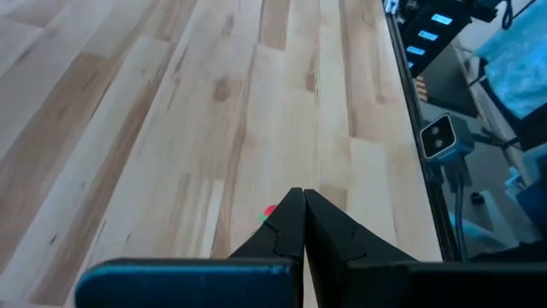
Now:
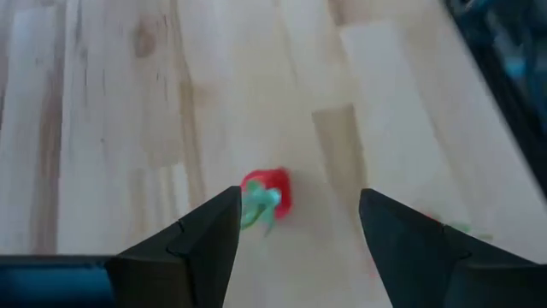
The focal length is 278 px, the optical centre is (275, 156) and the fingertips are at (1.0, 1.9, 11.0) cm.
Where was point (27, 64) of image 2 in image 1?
[135, 70]
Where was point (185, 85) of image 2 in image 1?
[240, 130]
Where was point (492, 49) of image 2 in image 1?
[440, 188]
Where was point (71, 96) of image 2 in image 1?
[158, 104]
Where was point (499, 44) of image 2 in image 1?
[443, 189]
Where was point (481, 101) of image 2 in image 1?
[426, 220]
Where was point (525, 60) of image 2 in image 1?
[455, 206]
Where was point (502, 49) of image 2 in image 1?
[444, 193]
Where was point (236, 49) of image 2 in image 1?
[282, 122]
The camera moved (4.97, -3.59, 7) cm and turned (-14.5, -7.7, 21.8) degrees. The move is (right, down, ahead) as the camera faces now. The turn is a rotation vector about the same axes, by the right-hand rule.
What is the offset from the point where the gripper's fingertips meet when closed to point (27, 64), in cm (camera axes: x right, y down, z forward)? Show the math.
Same point in image 1: (135, 70)
Lens distortion: small
With the camera's turn undone = (135, 70) rotated by (14.5, 7.7, -21.8) degrees = (133, 51)
Parallax in x = 133 - 27 = 106 px
Pixels from centre = 133 - 275 = -142 px
Depth = (focal length * move right - pixels from centre * move ahead) / parallax = (278 * 4.97 - (-142) * 7) / 106 = (1381.66 - (-994)) / 106 = 2375.66 / 106 = 22.4 cm
Right of the camera: about -20.3 cm
Down from the camera: about -7.5 cm
Offset = (right, down, depth) - fingertips = (-20.3, -7.5, 22.4) - (1.0, 1.9, 11.0) = (-21.3, -9.4, 11.4) cm
Between the fingers? no
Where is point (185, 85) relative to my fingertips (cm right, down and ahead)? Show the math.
Same point in image 1: (240, 130)
Lens distortion: small
With the camera's turn undone = (240, 130) rotated by (14.5, 7.7, -21.8) degrees = (255, 67)
Parallax in x = 255 - 185 = 70 px
Pixels from centre = 255 - 275 = -20 px
Depth = (focal length * move right - pixels from centre * move ahead) / parallax = (278 * 4.97 - (-20) * 7) / 70 = (1381.66 - (-140)) / 70 = 1521.66 / 70 = 21.7 cm
Right of the camera = (x - centre x) * depth / focal length = (185 - 275) * 21.7 / 278 = -7.0 cm
Down from the camera = (y - centre y) * depth / focal length = (85 - 156) * 21.7 / 278 = -5.5 cm
Offset = (right, down, depth) - fingertips = (-7.0, -5.5, 21.7) - (1.0, 1.9, 11.0) = (-8.0, -7.4, 10.7) cm
Between the fingers? no
